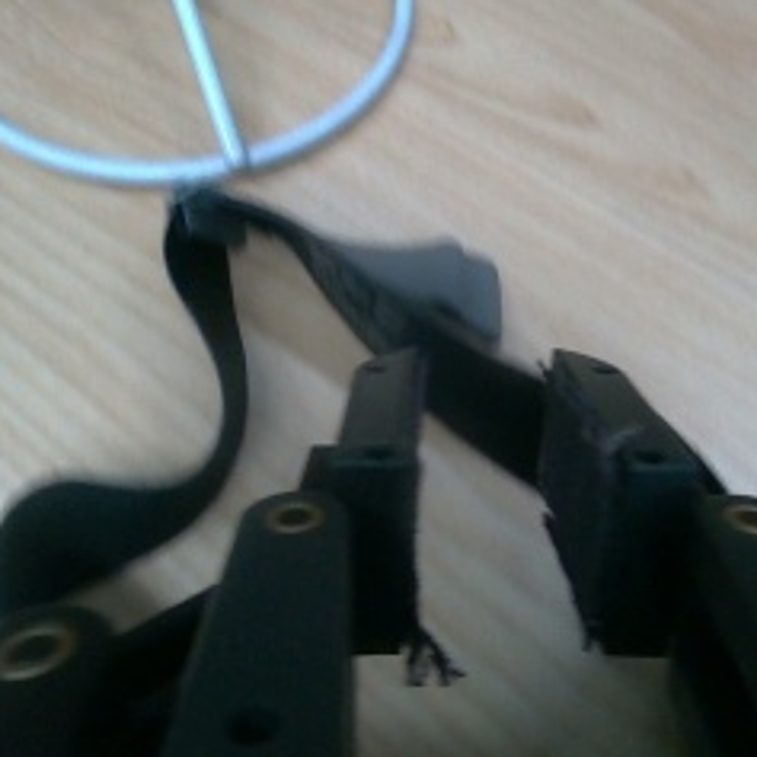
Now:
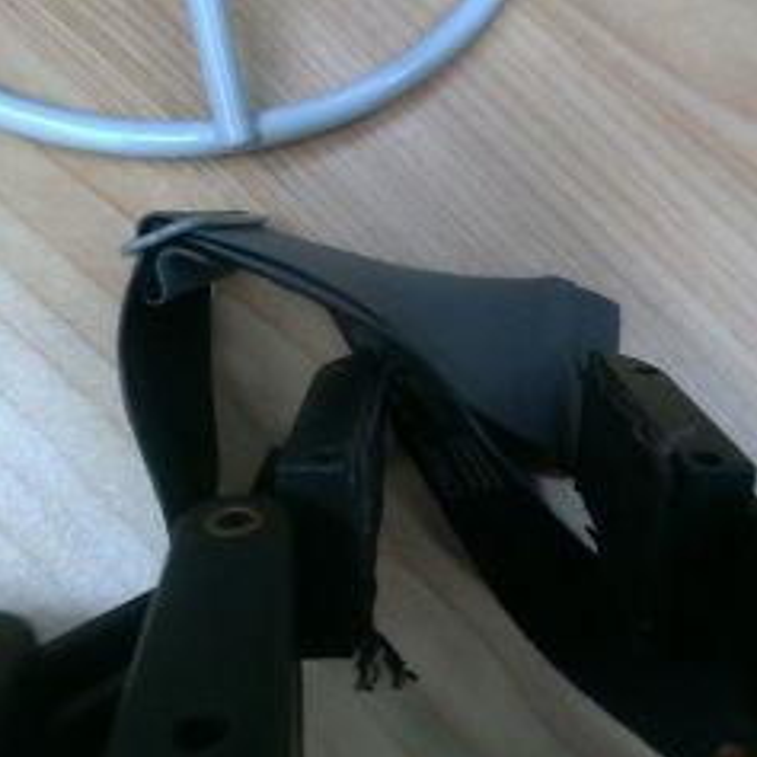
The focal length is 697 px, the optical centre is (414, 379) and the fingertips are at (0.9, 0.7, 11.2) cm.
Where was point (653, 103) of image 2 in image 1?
[499, 122]
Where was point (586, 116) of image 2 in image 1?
[457, 135]
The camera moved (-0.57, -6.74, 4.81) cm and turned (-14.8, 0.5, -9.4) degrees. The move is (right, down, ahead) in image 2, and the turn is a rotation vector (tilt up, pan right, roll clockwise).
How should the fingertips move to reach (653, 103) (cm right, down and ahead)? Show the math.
Same point in image 1: (499, 122)
Lens distortion: small
Corrected for the turn = (499, 122) rotated by (14.8, -0.5, 9.4) degrees = (567, -88)
Shift in y = -88 - 103 = -191 px
Pixels from centre = -88 - 379 = -467 px
Depth = (focal length × move down - pixels from centre × move ahead) / shift = (697 × (-6.74) - (-467) × 4.81) / (-191) = (-4697.78 - (-2246.27)) / (-191) = -2451.51 / (-191) = 12.8 cm
Right of the camera = (x - centre x) × depth / focal length = (653 - 414) × 12.8 / 697 = 4.4 cm
Down from the camera = (y - centre y) × depth / focal length = (103 - 379) × 12.8 / 697 = -5.1 cm
From the fingertips = (right, down, depth) - fingertips = (4.4, -5.1, 12.8) - (0.9, 0.7, 11.2) = (3.5, -5.8, 1.6) cm
If I closed now, would that point be between the fingertips? no
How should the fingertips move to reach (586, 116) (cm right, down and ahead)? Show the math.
Same point in image 1: (457, 135)
Lens distortion: small
Corrected for the turn = (457, 135) rotated by (14.8, -0.5, 9.4) degrees = (517, -80)
Shift in y = -80 - 116 = -196 px
Pixels from centre = -80 - 379 = -459 px
Depth = (focal length × move down - pixels from centre × move ahead) / shift = (697 × (-6.74) - (-459) × 4.81) / (-196) = (-4697.78 - (-2207.79)) / (-196) = -2489.99 / (-196) = 12.7 cm
Right of the camera = (x - centre x) × depth / focal length = (586 - 414) × 12.7 / 697 = 3.1 cm
Down from the camera = (y - centre y) × depth / focal length = (116 - 379) × 12.7 / 697 = -4.8 cm
From the fingertips = (right, down, depth) - fingertips = (3.1, -4.8, 12.7) - (0.9, 0.7, 11.2) = (2.2, -5.5, 1.5) cm
If I closed now, would that point be between the fingertips? no
